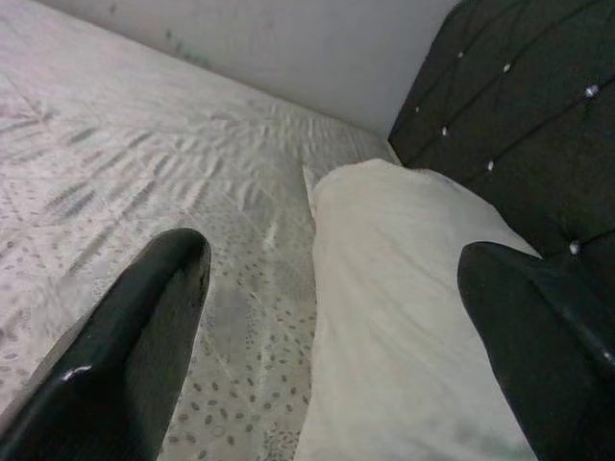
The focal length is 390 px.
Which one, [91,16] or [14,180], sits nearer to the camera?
[14,180]

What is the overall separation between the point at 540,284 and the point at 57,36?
126.5cm

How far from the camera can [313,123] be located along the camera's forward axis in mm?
1230

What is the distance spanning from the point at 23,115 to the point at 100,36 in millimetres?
691

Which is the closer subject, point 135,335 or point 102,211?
point 135,335

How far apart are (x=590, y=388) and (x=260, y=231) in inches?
21.83

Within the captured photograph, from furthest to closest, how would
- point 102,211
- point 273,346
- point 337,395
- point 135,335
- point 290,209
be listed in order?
point 290,209 → point 102,211 → point 273,346 → point 337,395 → point 135,335

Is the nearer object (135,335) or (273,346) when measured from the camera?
(135,335)

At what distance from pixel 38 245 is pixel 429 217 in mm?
419

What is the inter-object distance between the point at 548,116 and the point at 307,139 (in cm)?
58.8

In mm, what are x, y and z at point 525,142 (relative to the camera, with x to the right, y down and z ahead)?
(377, -154, 698)

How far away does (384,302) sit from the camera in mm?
338

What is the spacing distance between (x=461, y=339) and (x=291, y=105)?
1162 mm

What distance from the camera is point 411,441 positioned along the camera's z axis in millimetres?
242

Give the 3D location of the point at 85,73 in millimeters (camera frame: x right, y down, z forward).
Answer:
(-507, -345, 864)

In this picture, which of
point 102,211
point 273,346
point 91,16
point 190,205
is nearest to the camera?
point 273,346

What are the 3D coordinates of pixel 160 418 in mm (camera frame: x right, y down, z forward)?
(-29, 36, 74)

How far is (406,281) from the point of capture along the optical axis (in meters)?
0.35

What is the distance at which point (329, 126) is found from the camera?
1271mm

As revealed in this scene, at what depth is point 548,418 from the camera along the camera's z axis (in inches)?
2.75

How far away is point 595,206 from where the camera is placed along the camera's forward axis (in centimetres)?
52.7

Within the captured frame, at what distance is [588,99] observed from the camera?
597mm

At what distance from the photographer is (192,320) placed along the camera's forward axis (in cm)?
9.0
